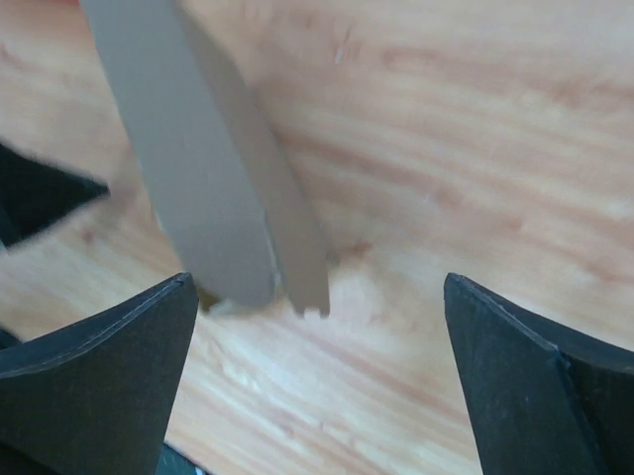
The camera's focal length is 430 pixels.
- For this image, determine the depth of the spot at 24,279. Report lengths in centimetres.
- about 40.9 centimetres
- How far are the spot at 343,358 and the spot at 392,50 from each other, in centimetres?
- about 24.4 centimetres
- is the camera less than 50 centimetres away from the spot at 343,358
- yes
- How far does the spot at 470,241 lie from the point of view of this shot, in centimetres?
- about 29.8 centimetres
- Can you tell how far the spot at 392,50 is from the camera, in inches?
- about 13.4 inches
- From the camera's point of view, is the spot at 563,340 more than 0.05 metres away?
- yes
